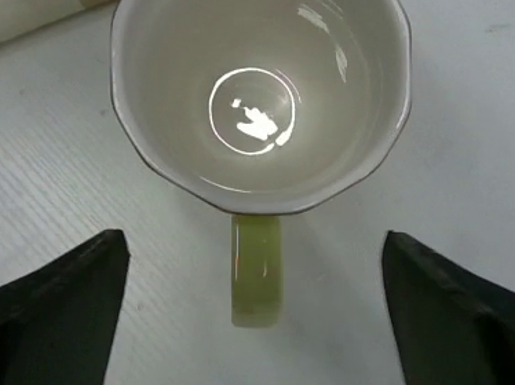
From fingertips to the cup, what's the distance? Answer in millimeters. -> From the fingertips, the distance to the cup comes to 112 millimeters.
